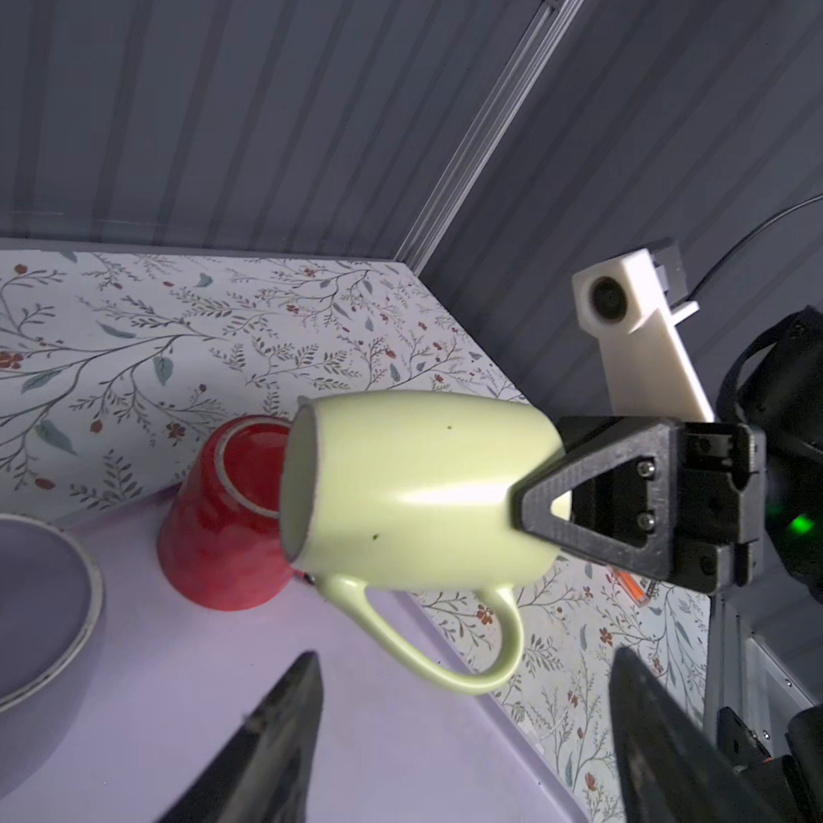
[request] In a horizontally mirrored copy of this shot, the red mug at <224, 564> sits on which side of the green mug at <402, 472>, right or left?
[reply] Right
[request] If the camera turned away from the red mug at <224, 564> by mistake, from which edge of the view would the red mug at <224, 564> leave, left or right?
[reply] Left
